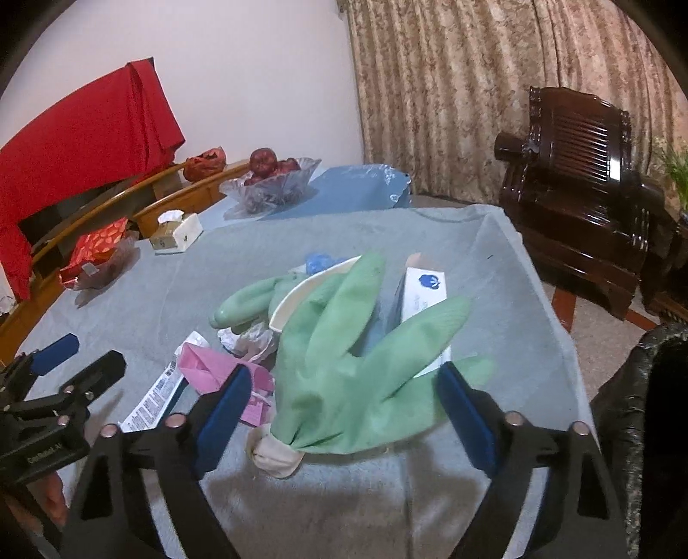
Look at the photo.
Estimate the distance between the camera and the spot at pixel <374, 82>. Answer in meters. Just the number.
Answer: 1.80
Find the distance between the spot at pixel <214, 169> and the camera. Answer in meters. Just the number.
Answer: 1.15
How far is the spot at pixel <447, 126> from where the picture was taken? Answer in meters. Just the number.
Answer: 1.64
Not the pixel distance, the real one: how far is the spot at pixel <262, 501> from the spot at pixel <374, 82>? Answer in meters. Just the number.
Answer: 2.63
